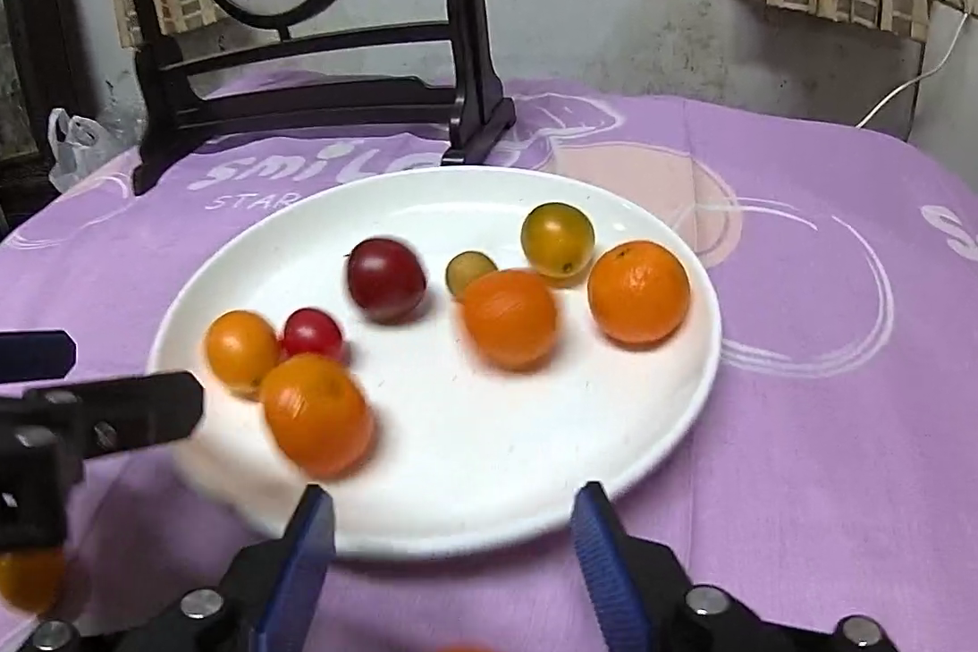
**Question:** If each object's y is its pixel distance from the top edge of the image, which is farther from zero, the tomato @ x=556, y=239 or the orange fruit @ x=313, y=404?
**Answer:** the orange fruit

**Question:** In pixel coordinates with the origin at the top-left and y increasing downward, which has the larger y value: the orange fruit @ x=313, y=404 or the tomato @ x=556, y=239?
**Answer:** the orange fruit

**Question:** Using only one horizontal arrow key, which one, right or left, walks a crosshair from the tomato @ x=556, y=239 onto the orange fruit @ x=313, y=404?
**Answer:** left

